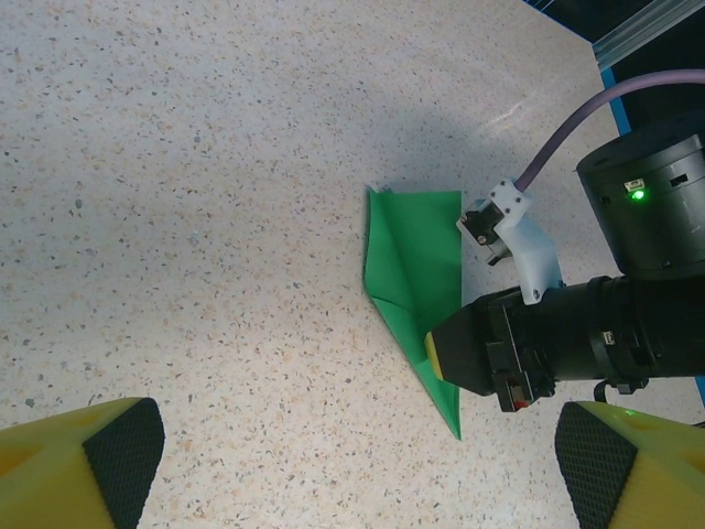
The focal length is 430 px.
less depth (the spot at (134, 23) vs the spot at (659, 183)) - The spot at (659, 183)
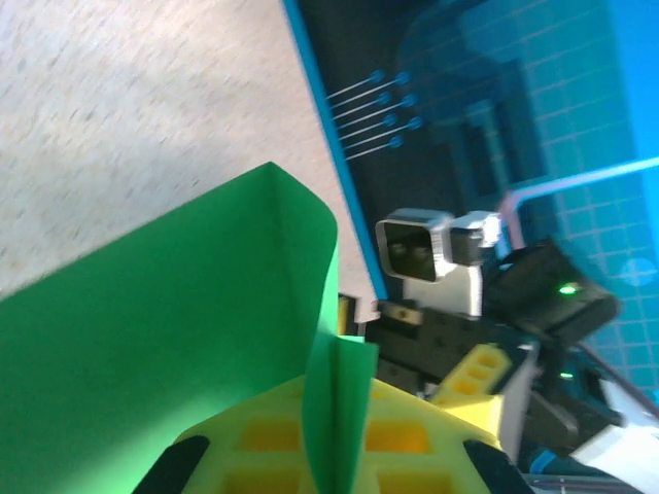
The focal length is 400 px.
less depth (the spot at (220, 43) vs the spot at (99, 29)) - The spot at (99, 29)
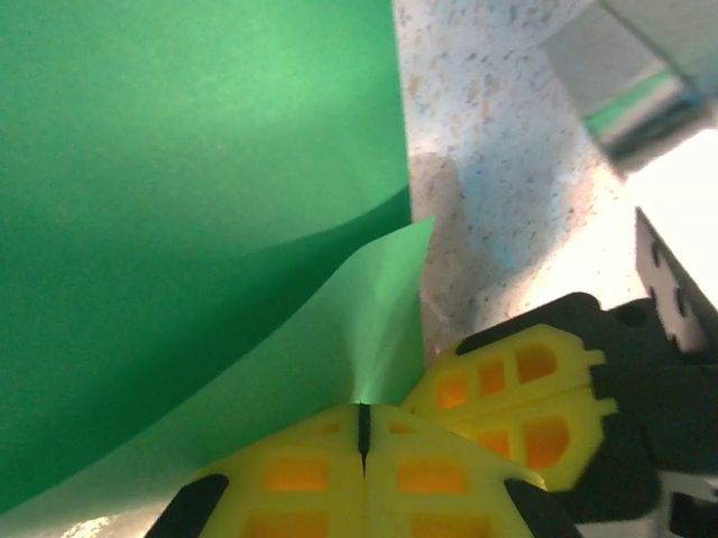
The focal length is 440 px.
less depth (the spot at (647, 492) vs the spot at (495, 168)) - The spot at (647, 492)
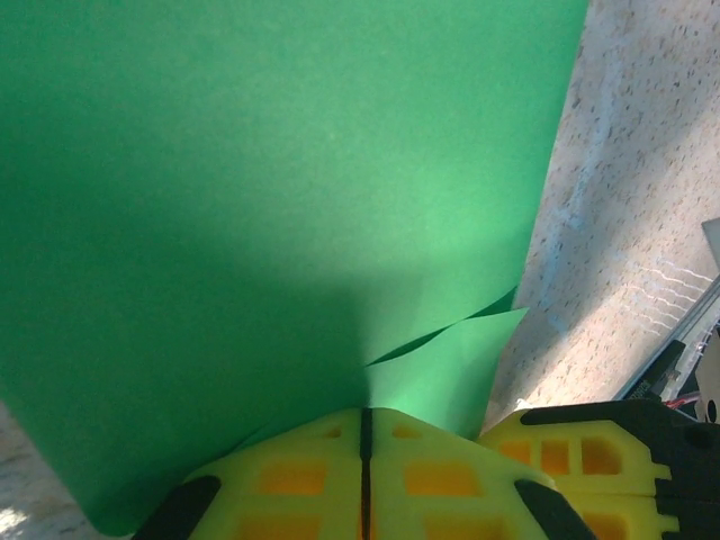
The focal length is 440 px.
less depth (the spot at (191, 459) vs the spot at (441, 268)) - The spot at (191, 459)
